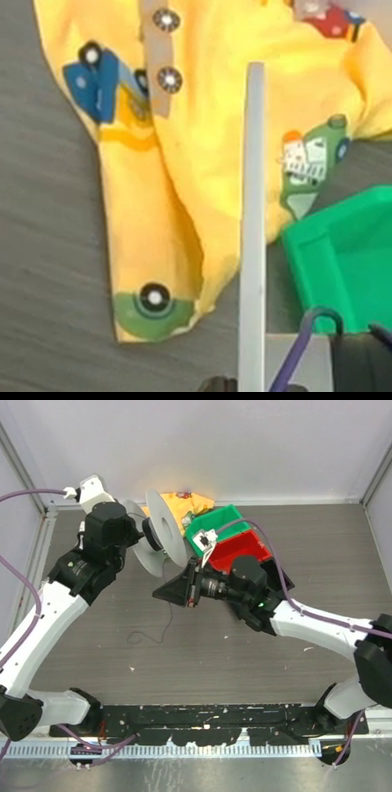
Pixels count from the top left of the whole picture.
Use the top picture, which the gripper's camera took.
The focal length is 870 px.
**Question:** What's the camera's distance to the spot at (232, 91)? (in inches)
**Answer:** 23 in

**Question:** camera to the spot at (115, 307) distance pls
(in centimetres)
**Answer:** 50 cm

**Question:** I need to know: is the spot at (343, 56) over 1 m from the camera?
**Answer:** No

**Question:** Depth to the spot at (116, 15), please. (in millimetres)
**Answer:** 591 mm

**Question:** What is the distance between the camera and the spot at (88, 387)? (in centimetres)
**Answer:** 48 cm

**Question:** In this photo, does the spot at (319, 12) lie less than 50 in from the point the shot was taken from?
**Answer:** Yes

